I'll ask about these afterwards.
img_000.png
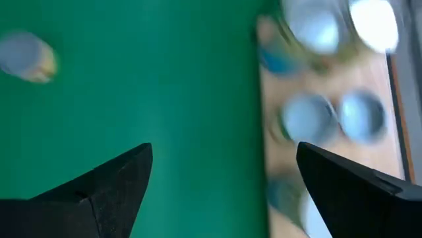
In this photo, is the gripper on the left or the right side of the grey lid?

right

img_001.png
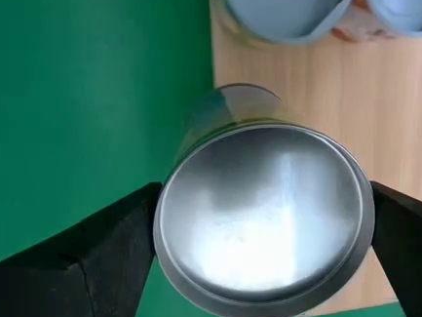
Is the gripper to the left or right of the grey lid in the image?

left

